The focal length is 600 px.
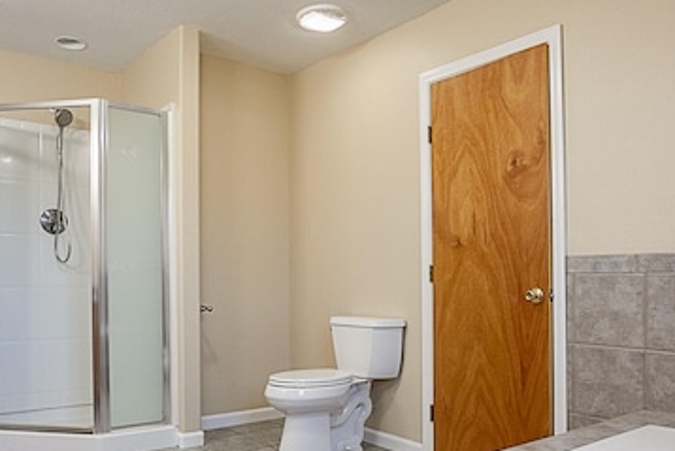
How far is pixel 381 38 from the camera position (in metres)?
3.41

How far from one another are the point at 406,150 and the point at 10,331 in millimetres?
2564

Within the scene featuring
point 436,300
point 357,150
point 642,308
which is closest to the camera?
point 642,308

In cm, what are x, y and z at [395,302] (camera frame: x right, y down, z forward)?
(31, 42, 321)

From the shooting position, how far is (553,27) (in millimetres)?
2552

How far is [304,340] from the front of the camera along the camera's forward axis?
12.7ft

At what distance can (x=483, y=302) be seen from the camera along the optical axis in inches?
107

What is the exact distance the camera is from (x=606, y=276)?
230 centimetres

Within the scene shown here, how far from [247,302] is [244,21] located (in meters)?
1.69

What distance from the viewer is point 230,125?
386 centimetres

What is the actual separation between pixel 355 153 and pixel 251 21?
912 mm

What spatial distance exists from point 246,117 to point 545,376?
245 centimetres

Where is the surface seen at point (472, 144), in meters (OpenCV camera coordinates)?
(0.62, -0.37, 2.83)

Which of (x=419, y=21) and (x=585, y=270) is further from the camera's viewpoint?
(x=419, y=21)

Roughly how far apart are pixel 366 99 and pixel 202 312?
5.25 ft

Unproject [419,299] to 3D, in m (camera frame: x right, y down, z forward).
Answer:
(0.42, 0.38, 3.06)

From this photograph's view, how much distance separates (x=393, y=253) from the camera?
3242 millimetres

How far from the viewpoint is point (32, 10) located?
3.13 m

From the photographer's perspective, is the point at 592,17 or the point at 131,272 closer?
the point at 592,17

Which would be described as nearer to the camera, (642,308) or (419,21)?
(642,308)

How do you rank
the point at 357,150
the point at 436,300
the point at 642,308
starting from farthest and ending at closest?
1. the point at 357,150
2. the point at 436,300
3. the point at 642,308

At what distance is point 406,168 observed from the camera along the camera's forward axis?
3.19 meters

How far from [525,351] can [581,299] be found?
34cm
